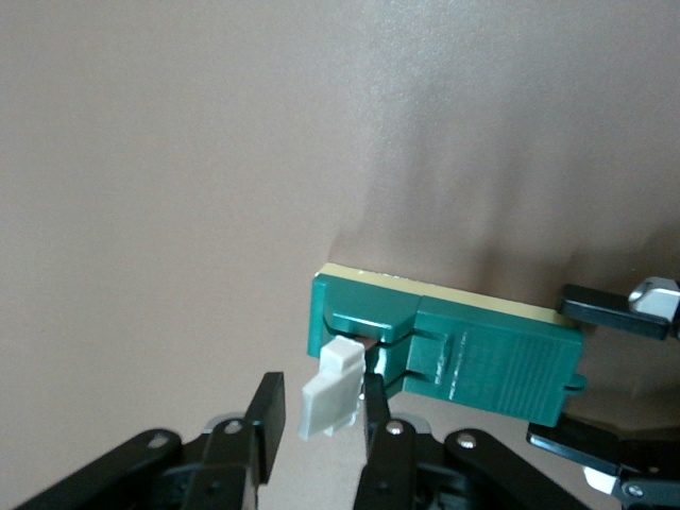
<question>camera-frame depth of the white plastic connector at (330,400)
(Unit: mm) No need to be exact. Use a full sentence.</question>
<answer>The white plastic connector at (330,400) sits 151 mm from the camera.</answer>
